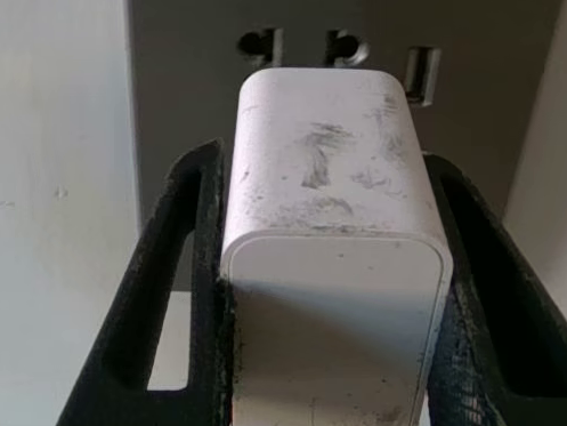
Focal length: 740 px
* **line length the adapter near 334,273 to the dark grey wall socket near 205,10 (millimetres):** 76
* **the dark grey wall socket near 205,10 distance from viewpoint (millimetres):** 149
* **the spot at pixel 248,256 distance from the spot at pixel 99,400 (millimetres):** 26
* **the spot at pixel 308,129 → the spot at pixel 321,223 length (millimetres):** 22
